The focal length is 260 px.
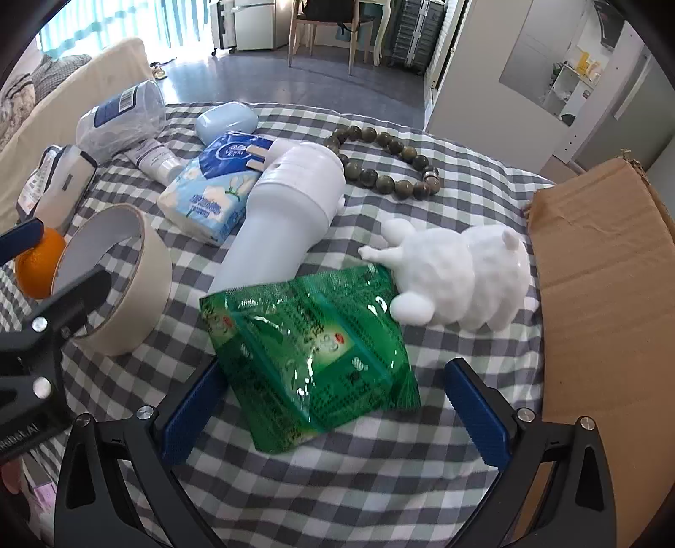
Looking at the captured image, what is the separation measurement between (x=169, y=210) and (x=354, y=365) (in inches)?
5.21

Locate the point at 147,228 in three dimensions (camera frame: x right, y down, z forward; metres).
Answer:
(-0.095, -0.027, 0.103)

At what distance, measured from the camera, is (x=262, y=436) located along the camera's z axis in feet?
0.287

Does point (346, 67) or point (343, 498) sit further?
point (346, 67)

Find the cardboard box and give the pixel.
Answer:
(603, 274)

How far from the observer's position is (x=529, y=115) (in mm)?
699

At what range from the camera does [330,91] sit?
120.4 cm

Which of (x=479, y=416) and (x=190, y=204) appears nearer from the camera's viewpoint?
(x=479, y=416)

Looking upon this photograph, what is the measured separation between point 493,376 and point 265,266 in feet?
0.415

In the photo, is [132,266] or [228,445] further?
[132,266]

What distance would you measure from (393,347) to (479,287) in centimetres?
4.6

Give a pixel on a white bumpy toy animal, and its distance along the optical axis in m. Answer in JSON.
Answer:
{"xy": [468, 274], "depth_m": 0.100}

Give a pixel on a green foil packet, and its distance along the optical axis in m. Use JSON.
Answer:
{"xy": [312, 350], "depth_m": 0.090}

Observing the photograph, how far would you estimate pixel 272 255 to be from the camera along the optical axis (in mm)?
109

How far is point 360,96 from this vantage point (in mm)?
1206

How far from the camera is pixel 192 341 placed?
0.366 ft

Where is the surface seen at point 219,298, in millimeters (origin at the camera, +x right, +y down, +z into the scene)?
(-44, 6, 90)

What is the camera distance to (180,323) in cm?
11.4

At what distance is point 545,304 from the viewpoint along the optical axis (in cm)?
12.6

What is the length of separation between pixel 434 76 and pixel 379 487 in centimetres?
183.4
